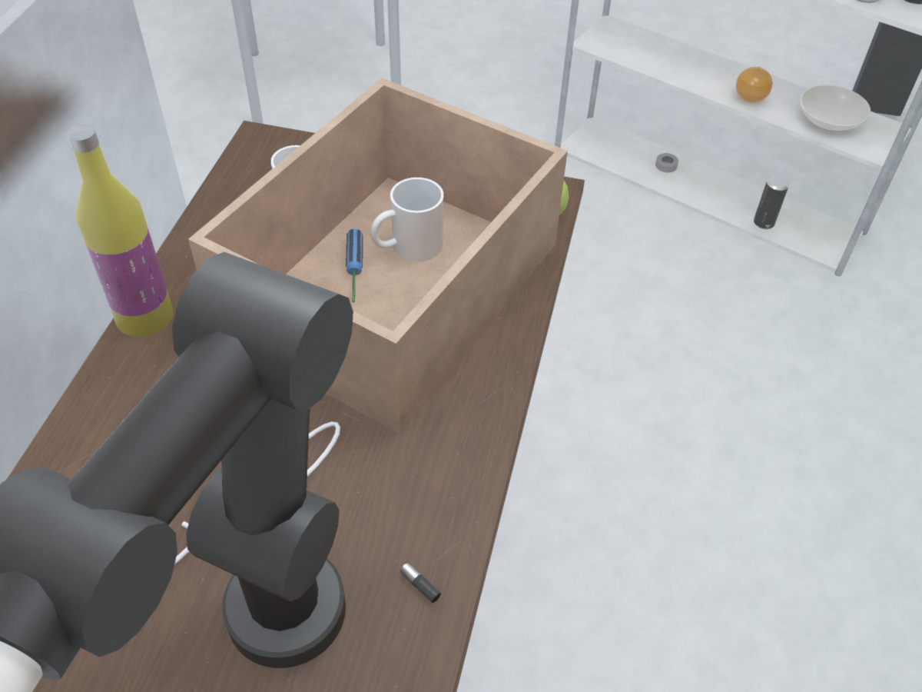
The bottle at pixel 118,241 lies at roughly 3.7 ft from the camera.
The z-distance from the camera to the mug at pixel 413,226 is 4.3 ft.
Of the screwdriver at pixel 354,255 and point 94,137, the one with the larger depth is the screwdriver at pixel 354,255.
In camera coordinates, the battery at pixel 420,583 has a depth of 3.3 ft.
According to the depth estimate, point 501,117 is 8.7 ft from the camera.
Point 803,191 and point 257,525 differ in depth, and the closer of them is point 257,525.
